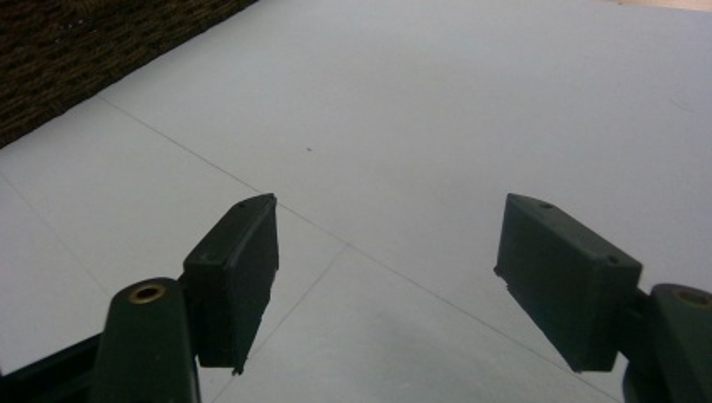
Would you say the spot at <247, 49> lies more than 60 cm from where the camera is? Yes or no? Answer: No
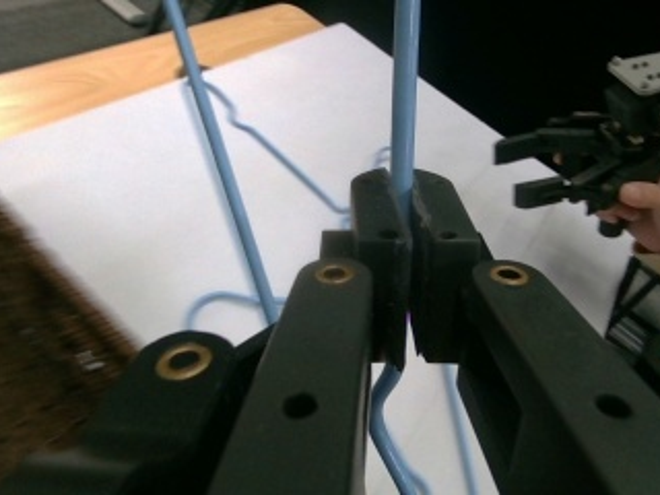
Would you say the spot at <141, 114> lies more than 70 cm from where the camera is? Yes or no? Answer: No
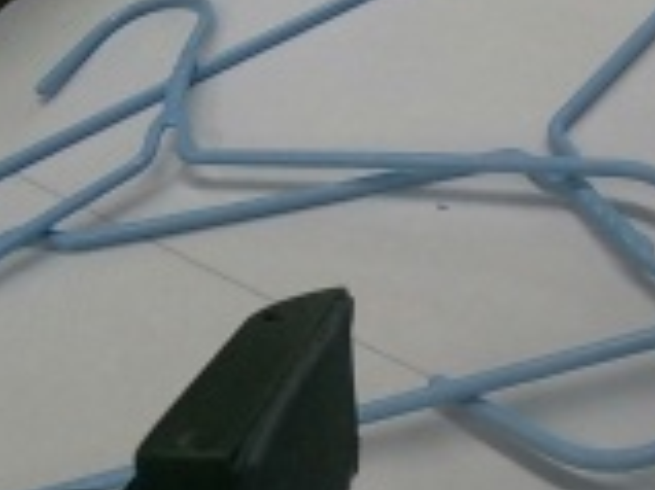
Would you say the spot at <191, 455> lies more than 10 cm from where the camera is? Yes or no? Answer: No
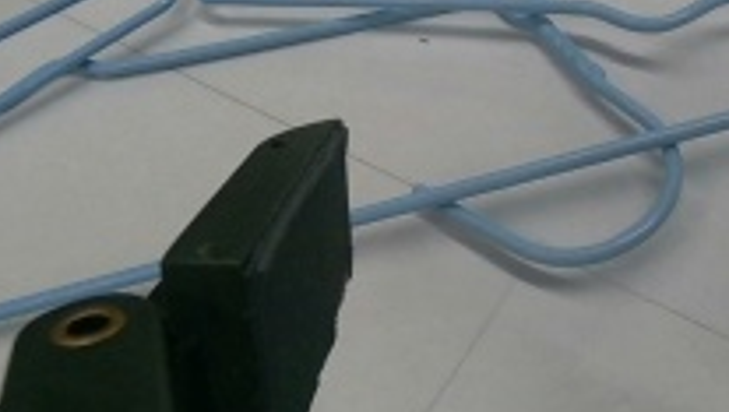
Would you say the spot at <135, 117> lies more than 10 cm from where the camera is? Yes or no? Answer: Yes
